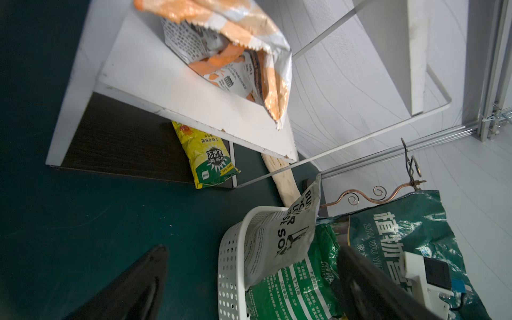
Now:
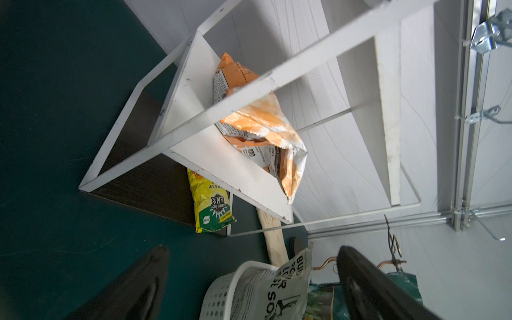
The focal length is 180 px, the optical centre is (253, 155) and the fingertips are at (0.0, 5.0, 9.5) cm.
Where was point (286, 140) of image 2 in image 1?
[258, 37]
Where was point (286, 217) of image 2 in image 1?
[290, 156]
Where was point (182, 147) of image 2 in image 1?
[122, 80]
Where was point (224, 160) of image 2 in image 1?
[196, 97]
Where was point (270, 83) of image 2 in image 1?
out of view
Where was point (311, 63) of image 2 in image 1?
out of view
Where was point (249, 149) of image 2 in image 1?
[225, 78]
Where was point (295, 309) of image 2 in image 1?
[303, 239]
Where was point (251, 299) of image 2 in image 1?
[263, 239]
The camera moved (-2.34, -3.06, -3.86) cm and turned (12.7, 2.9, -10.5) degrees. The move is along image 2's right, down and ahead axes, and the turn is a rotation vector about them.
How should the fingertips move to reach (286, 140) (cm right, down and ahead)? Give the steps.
Same point in image 1: (258, 37)
Lens distortion: small
Without the rotation = (258, 37) rotated by (-12.7, -2.9, 10.5) degrees = (265, 89)
Shift in y = 89 - 140 = -51 px
Pixels from centre = 89 - 155 = -66 px
Depth = (focal length × move down - pixels from centre × move ahead) / shift = (180 × (-3.06) - (-66) × (-3.86)) / (-51) = (-550.8 - 254.76) / (-51) = -805.56 / (-51) = 15.8 cm
Right of the camera = (x - centre x) × depth / focal length = (286 - 253) × 15.8 / 180 = 2.9 cm
Down from the camera = (y - centre y) × depth / focal length = (140 - 155) × 15.8 / 180 = -1.3 cm
Offset = (right, down, depth) - fingertips = (2.9, -1.3, 15.8) - (0.0, 5.0, 9.5) = (2.9, -6.3, 6.3) cm
Between the fingers? no
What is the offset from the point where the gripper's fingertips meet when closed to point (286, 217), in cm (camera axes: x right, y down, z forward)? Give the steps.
Same point in image 1: (290, 156)
Lens distortion: small, but non-square pixels can throw off triangulation
Depth by eye ≈ 32.5 cm
Right of the camera ≈ 6.1 cm
Down from the camera ≈ 10.5 cm
Offset = (right, down, depth) - fingertips = (6.1, 10.5, 32.5) - (0.0, 5.0, 9.5) = (6.1, 5.5, 23.0) cm
Between the fingers? no
